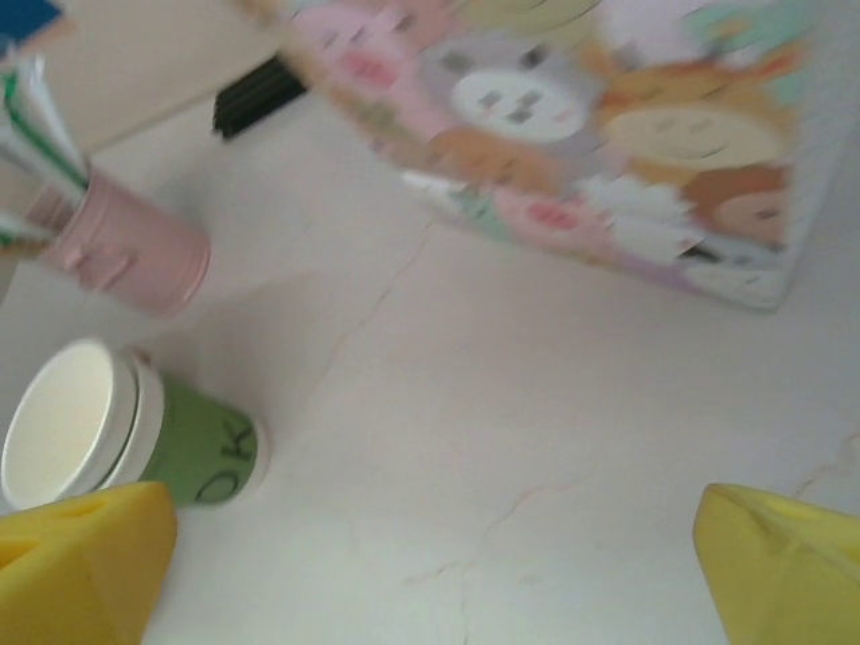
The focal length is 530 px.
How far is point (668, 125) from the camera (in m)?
0.165
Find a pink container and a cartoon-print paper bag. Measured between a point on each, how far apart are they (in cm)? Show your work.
Pink container: pixel (117, 245), depth ≈ 41.3 cm
Cartoon-print paper bag: pixel (652, 137), depth ≈ 17.3 cm
Gap in the image plane ≈ 31.9 cm
Depth gap = 41.3 - 17.3 = 24.0 cm
Straight-line distance = sqrt(gap in the image plane^2 + depth gap^2) = sqrt(31.9^2 + 24.0^2) = 39.9 cm
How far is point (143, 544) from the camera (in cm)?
8.6
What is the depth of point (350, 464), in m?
0.329
